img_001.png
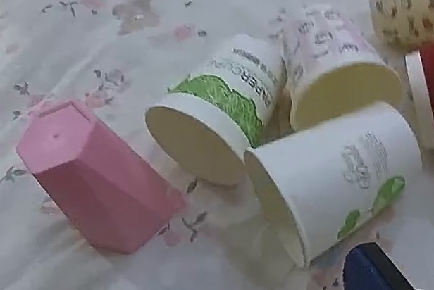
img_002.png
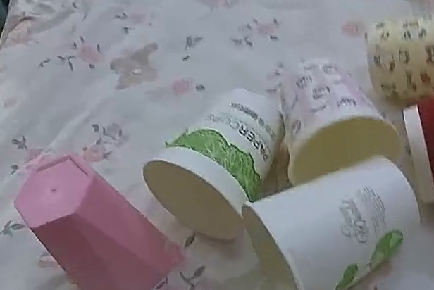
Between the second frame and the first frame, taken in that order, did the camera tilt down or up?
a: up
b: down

b

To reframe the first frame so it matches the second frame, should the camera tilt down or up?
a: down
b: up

b

